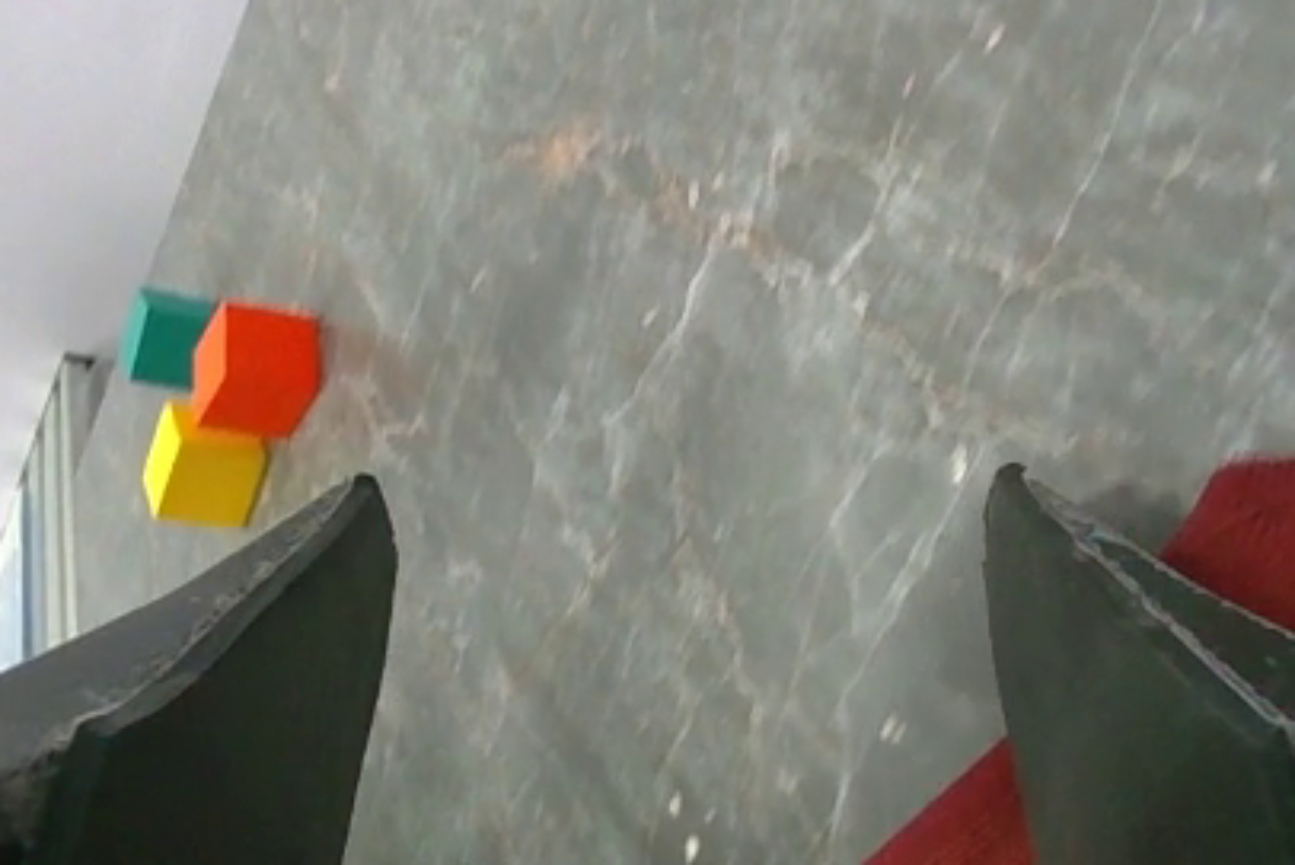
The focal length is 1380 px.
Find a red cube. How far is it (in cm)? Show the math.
Position in the image: (263, 346)
Opposite edges: (195, 366), (319, 374)
Span in pixels = √((319 - 195)² + (374 - 366)²) = 124 px
Physical span ≈ 3.3 cm
Distance = focal length · physical span / span in pixels = 1380 · 3.3 / 124 = 36.7 cm
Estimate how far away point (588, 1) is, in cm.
27.6
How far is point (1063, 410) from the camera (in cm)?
15.7
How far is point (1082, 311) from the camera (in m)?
0.157
